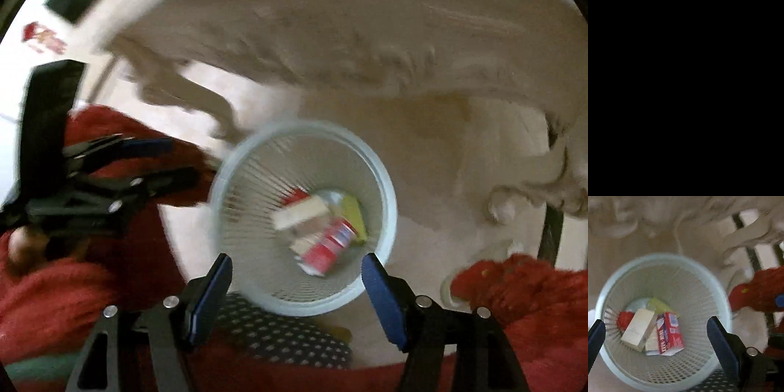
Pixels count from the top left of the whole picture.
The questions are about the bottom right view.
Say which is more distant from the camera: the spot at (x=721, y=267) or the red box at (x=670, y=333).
The spot at (x=721, y=267).
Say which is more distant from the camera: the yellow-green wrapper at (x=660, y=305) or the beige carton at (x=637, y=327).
The yellow-green wrapper.
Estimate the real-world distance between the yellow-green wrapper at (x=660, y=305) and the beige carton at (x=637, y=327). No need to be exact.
10 centimeters.
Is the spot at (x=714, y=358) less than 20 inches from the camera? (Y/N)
Y.
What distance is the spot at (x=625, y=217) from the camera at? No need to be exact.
17 centimeters.
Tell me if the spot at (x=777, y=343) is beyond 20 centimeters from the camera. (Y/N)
N.
